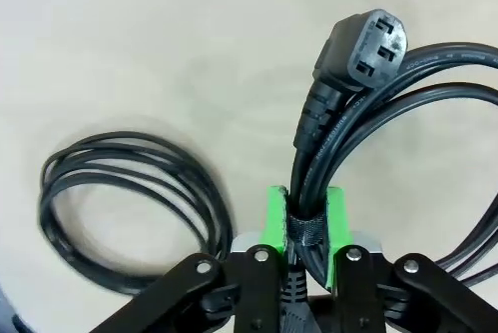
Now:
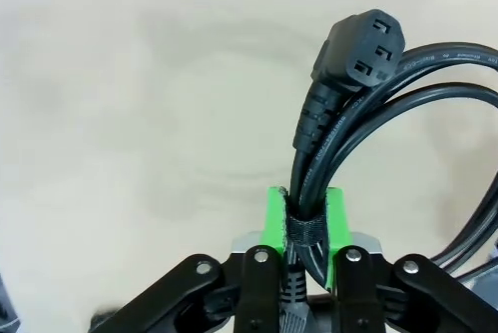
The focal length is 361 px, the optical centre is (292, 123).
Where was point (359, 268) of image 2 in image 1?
on the gripper
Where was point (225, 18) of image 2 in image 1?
out of view
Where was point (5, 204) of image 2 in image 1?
out of view
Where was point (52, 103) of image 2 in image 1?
out of view
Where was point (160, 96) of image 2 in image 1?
out of view
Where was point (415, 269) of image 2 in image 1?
on the gripper
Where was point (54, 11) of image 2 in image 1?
out of view
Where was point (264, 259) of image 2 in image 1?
on the gripper
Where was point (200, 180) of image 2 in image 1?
out of view
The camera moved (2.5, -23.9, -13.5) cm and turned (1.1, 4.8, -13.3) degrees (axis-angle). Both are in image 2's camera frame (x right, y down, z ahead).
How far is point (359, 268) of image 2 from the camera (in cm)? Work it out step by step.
Same point in image 1: it moves with the camera, so can't triangulate
Estimated depth: about 9.6 cm
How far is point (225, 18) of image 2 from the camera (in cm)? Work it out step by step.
Same point in image 1: out of view, so can't triangulate
Estimated depth: about 25.3 cm
